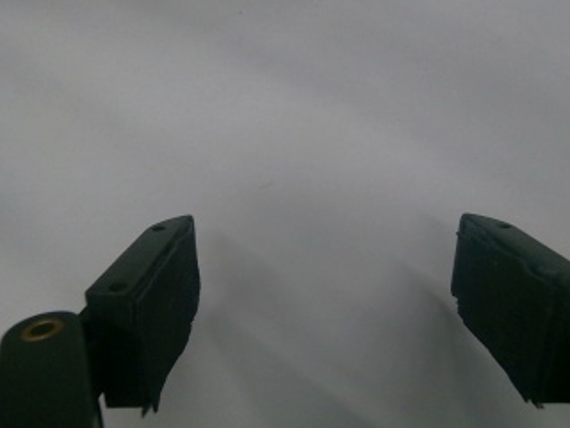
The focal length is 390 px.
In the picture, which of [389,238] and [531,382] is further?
[389,238]

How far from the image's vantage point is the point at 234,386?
104 mm

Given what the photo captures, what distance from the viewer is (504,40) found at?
0.162 meters

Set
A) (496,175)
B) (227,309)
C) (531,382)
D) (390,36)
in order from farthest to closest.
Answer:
(390,36) → (496,175) → (227,309) → (531,382)

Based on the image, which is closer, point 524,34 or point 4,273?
point 4,273

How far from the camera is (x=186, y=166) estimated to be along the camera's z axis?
0.440 ft

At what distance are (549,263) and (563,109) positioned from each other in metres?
0.110

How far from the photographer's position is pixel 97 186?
0.131m

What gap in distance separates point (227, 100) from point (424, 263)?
0.301 ft

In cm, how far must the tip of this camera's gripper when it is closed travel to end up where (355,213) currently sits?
2.0

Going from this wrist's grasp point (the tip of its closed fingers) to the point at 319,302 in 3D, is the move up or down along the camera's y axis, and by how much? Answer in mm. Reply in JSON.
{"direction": "down", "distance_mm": 20}

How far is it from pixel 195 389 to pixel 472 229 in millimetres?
81

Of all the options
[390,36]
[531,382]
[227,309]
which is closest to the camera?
[531,382]

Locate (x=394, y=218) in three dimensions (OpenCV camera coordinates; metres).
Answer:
(0.036, 0.001, 0.126)

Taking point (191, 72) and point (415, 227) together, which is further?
point (191, 72)

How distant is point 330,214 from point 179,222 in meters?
0.055

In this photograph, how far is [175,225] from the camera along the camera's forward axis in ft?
0.282

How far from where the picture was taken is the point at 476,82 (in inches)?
5.97

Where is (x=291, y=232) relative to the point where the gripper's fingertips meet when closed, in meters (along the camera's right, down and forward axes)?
(-0.009, 0.000, 0.011)

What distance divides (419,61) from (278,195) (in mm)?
84

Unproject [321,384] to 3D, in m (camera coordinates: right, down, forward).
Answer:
(0.010, 0.046, 0.104)

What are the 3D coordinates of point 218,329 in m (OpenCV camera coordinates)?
(-0.019, 0.033, 0.111)

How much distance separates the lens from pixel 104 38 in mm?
161

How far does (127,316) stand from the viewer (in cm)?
6.1

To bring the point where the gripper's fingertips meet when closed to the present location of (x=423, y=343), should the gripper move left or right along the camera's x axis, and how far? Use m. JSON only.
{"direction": "right", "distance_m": 0.028}

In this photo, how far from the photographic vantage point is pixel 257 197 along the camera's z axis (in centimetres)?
12.9

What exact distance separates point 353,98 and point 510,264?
9.3 centimetres
